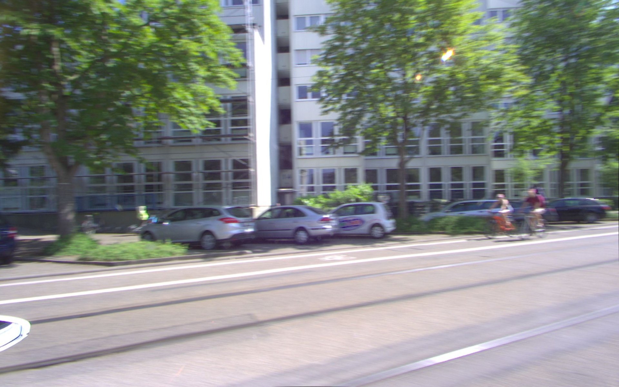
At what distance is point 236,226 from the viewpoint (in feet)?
33.6

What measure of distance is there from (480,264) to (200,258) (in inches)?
280

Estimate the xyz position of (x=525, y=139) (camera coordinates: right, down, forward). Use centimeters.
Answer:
(1700, -452, 2495)

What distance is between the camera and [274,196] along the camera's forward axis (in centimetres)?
2480

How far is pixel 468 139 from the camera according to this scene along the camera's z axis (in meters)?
27.0

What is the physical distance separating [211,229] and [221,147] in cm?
1021

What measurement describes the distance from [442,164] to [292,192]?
1303cm

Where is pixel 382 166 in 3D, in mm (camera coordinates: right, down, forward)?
(6244, -2759, 27357)

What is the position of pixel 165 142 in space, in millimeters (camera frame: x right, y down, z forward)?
(-8930, -3387, 19532)

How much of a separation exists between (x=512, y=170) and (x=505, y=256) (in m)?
26.9

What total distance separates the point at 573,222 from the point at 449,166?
1046 cm

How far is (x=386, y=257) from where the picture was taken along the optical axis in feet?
27.9

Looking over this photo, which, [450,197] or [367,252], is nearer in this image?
[367,252]

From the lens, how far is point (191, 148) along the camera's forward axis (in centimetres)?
1941

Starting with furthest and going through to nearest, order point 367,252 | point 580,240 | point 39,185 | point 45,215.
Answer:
1. point 39,185
2. point 45,215
3. point 580,240
4. point 367,252

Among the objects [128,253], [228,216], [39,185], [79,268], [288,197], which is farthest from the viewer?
[288,197]

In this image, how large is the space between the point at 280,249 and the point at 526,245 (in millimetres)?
8028

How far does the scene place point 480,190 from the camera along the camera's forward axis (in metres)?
27.0

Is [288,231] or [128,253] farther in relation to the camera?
[288,231]

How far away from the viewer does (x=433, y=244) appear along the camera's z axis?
36.8 ft

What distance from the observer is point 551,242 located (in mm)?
10705

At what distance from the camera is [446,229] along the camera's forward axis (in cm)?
1394
